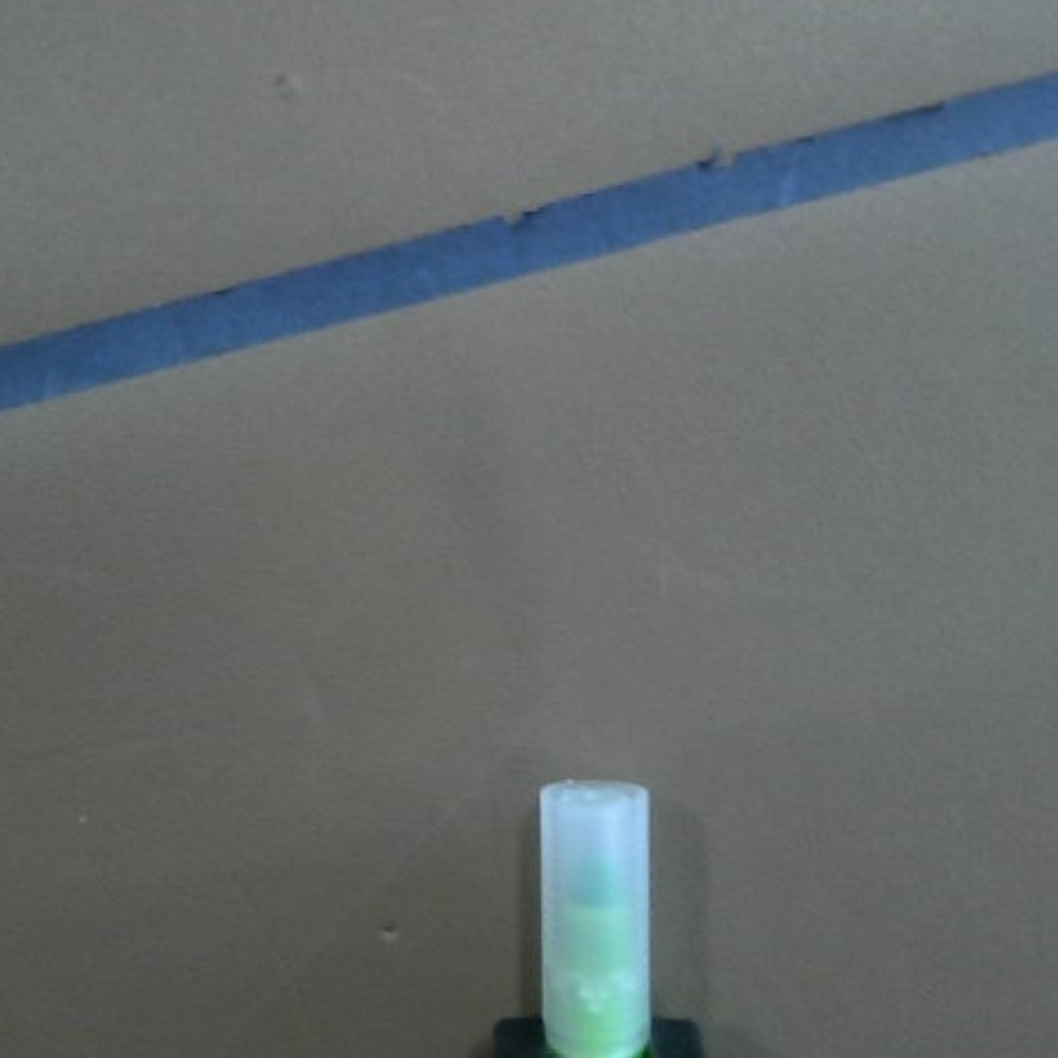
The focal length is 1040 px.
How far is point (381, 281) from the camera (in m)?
0.161
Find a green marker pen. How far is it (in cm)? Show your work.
Location: (593, 823)
Endpoints: (542, 919), (647, 919)
Span in pixels = 647 - 542 = 105 px
Real span: about 1.5 cm
Depth = focal length * real span / span in pixels = 1040 * 1.5 / 105 = 14.9 cm
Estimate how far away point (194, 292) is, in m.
0.161
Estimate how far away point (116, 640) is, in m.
0.160
